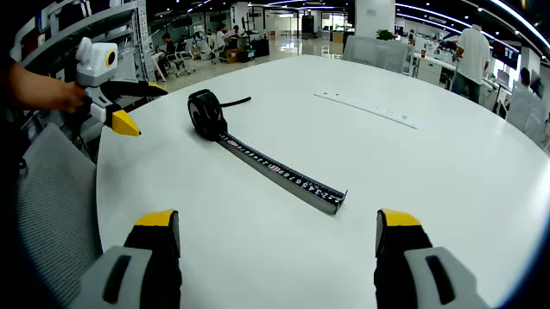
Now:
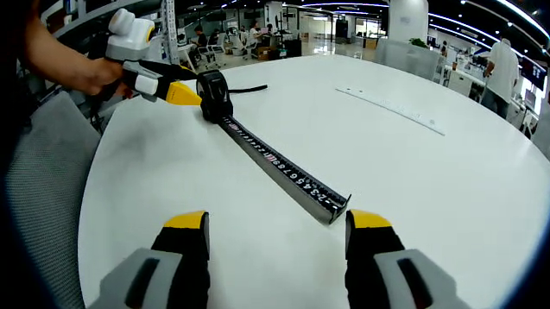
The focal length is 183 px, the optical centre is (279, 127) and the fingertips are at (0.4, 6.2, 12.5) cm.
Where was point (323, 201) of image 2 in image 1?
[326, 198]
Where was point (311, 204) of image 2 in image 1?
[317, 201]
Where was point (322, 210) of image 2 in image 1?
[327, 204]
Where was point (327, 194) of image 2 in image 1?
[328, 192]
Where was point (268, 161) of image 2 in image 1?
[273, 172]
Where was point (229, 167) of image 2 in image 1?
[233, 179]
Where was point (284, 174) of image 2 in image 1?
[290, 181]
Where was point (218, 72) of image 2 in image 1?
[209, 92]
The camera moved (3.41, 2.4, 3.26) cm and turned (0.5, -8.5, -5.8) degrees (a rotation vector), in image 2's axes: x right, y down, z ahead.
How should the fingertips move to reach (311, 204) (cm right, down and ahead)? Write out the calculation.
Same point in image 1: (317, 201)
Lens distortion: small
With the camera's turn undone = (317, 201) rotated by (-0.5, 8.5, 5.8) degrees = (338, 211)
Parallax in x = 338 − 311 = 27 px
Pixels from centre = 338 − 279 = 59 px
Depth = (focal length × move right − pixels from centre × move ahead) ÷ parallax = (183 × 3.41 − 59 × 3.26) ÷ 27 = (624.03 − 192.34) ÷ 27 = 431.69 ÷ 27 = 16.0 cm
Right of the camera ≈ 3.0 cm
Down from the camera ≈ 7.3 cm
Offset = (right, down, depth) − fingertips = (3.0, 7.3, 16.0) − (0.4, 6.2, 12.5) = (2.6, 1.1, 3.5) cm
Between the fingers? no
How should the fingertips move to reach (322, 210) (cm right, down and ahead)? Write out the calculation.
Same point in image 1: (327, 204)
Lens distortion: small
With the camera's turn undone = (327, 204) rotated by (-0.5, 8.5, 5.8) degrees = (349, 216)
Parallax in x = 349 − 322 = 27 px
Pixels from centre = 349 − 279 = 70 px
Depth = (focal length × move right − pixels from centre × move ahead) ÷ parallax = (183 × 3.41 − 70 × 3.26) ÷ 27 = (624.03 − 228.2) ÷ 27 = 395.83 ÷ 27 = 14.7 cm
Right of the camera ≈ 3.8 cm
Down from the camera ≈ 7.3 cm
Offset = (right, down, depth) − fingertips = (3.8, 7.3, 14.7) − (0.4, 6.2, 12.5) = (3.4, 1.1, 2.2) cm
Between the fingers? no
